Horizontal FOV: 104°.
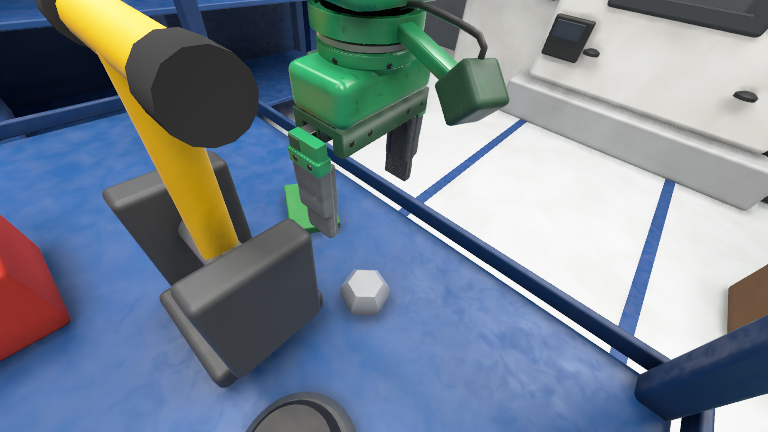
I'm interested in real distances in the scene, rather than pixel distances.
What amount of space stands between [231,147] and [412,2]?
0.681 m

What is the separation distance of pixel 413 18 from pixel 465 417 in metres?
0.417

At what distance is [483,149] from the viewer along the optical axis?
8.054ft

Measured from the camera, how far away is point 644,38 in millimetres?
2178

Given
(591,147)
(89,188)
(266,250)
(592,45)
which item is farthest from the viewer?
(591,147)

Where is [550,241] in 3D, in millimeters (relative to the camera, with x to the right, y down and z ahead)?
(999, 153, 1798)

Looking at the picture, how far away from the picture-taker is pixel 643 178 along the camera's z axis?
2.373 metres

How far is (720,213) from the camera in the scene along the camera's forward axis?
214.1 centimetres

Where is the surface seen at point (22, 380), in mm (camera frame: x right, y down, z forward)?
(-427, 194, 354)

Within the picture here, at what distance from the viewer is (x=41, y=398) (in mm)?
343

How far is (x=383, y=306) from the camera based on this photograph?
0.461 metres

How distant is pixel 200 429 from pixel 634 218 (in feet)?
8.339

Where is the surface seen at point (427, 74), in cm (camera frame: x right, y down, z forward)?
(3.2, -10.4, 22.0)

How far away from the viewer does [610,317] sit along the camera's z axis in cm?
147.1

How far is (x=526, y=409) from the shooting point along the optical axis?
1.244 ft

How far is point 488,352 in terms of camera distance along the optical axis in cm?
42.5

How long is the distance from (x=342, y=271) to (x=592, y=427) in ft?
1.281

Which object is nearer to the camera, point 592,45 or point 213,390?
point 213,390

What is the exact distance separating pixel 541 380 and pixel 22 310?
0.648m

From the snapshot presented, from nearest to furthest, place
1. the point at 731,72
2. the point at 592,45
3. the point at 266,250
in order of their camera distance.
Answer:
the point at 266,250 → the point at 731,72 → the point at 592,45

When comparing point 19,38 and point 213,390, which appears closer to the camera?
point 213,390

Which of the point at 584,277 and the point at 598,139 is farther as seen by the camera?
the point at 598,139

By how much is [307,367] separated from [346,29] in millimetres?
385
